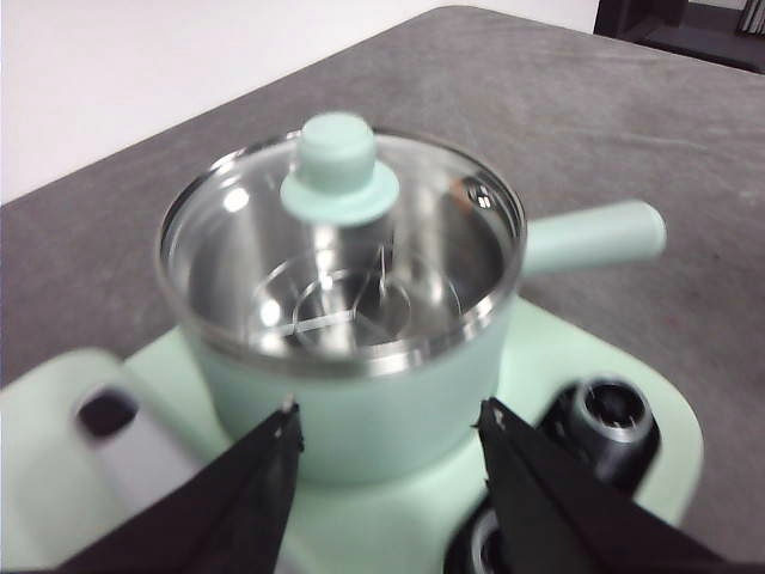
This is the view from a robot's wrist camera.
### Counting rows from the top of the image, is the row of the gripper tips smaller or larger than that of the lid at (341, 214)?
larger

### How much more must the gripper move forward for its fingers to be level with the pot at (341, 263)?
12.9 cm

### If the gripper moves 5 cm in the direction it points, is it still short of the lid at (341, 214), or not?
yes

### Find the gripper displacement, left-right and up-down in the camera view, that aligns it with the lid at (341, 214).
left: 2.2 cm / up: 2.1 cm

